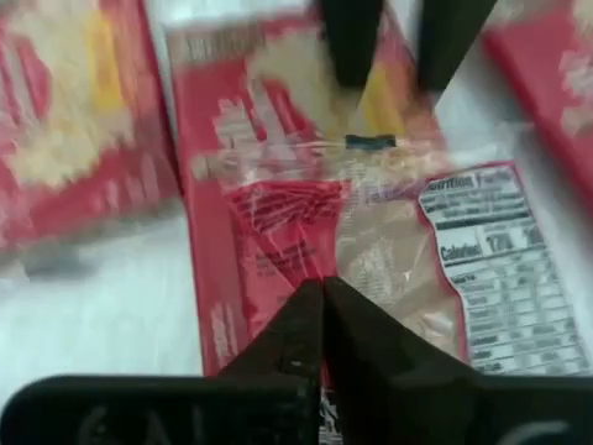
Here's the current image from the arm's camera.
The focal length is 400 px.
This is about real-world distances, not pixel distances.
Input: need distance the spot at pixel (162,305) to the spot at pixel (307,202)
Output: 6.6 cm
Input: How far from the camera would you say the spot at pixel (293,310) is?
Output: 8.2 cm
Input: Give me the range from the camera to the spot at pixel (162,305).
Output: 14.2 cm
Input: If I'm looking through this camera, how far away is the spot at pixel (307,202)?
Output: 12.5 cm
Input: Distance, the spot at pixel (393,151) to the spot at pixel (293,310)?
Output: 7.8 cm
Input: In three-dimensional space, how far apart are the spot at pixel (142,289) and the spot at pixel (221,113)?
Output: 7.1 cm
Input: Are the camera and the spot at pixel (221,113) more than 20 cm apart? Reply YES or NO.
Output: NO
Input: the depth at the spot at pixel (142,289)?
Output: 14.5 cm
